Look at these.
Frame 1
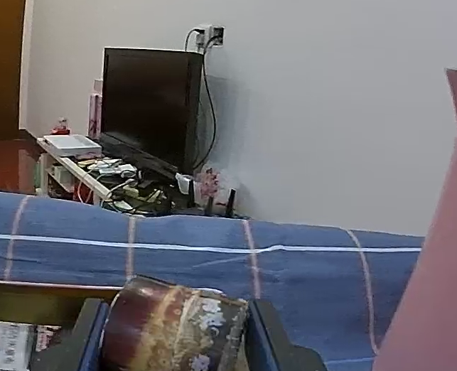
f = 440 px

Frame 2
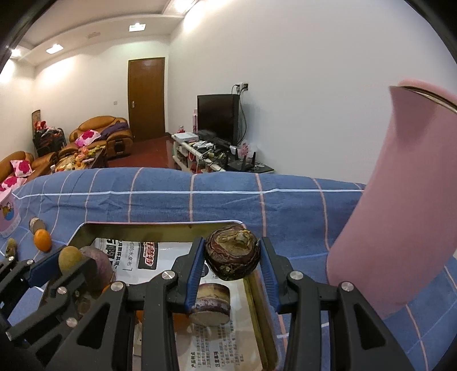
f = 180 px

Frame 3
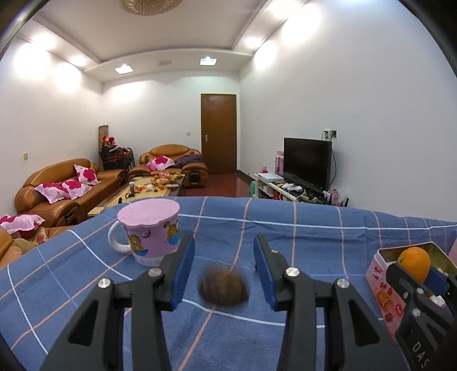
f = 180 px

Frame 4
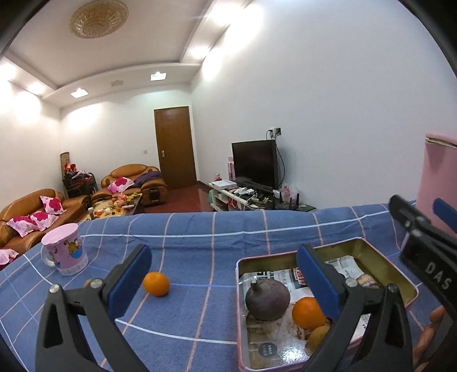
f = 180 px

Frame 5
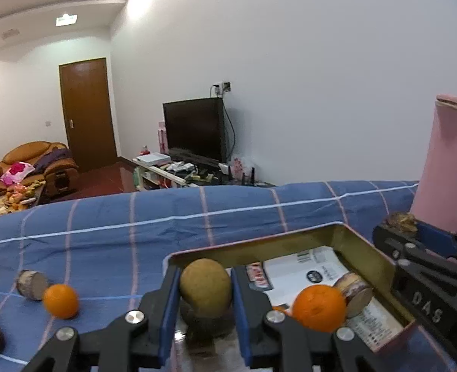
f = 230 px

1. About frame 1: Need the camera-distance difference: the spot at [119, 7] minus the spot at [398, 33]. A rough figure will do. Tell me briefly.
By about 128 cm.
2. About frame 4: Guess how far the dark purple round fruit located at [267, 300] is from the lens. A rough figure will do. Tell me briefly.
15 cm, roughly.
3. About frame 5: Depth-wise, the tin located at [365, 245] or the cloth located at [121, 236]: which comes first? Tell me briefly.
The nearer one is the tin.
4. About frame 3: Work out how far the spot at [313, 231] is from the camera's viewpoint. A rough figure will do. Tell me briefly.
The spot at [313, 231] sits about 27 cm away.
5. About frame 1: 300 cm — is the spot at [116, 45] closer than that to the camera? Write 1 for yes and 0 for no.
1
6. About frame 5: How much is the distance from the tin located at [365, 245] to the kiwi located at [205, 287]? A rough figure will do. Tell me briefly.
I get 19 cm.
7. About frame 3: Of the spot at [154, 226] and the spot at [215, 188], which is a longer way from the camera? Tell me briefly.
That's the spot at [215, 188].
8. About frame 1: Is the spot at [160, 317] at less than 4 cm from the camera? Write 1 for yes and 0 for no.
0
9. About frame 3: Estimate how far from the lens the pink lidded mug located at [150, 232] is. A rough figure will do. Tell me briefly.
Somewhere near 22 cm.
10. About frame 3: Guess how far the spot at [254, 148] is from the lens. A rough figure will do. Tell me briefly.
About 342 cm from the camera.
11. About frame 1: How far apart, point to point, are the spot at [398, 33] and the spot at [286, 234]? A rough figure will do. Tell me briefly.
Around 93 cm, point to point.
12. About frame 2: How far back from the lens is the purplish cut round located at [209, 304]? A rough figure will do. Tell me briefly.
11 cm.
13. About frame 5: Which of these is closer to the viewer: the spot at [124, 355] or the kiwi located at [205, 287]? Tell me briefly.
Looks like the spot at [124, 355].
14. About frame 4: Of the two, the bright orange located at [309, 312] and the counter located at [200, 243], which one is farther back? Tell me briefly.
The counter is deeper.
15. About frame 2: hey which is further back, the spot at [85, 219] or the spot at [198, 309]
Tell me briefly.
Looks like the spot at [85, 219].
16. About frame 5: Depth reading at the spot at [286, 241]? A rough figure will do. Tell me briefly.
Somewhere near 24 cm.
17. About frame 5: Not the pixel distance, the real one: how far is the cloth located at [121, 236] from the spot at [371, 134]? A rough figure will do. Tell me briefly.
It comes to 107 cm.
